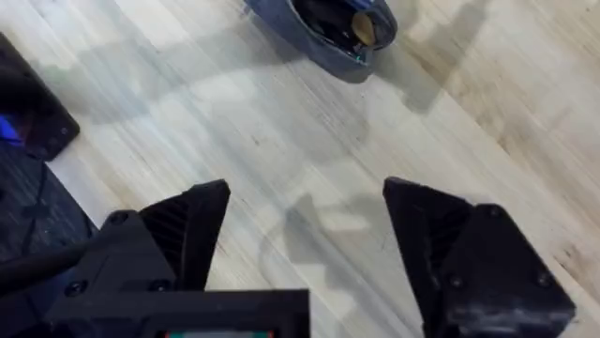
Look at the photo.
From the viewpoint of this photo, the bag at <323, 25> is 398 mm away.
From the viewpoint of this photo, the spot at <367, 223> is 417 mm away.
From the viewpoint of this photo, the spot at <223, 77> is 445 mm away.
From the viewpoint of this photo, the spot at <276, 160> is 434 mm away.
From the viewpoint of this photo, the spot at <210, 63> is 448 mm away.
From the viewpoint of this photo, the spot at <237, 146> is 440 mm away.
